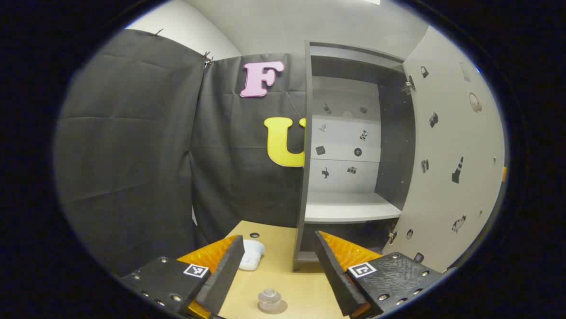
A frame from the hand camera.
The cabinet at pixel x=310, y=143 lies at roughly 40.0 cm from the camera.
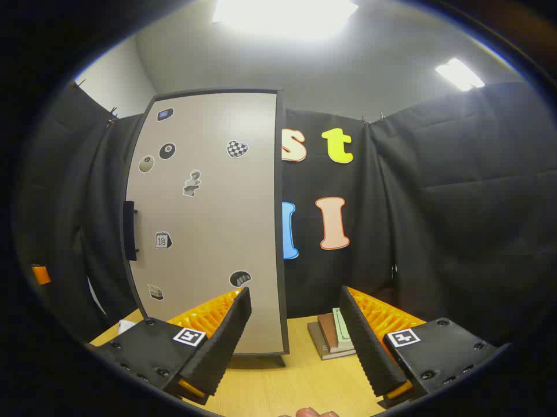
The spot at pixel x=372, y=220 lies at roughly 90.4 cm from the camera.
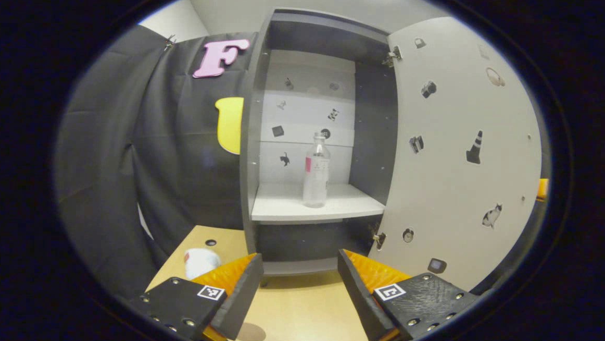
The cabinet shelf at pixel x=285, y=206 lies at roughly 41.8 cm from the camera.
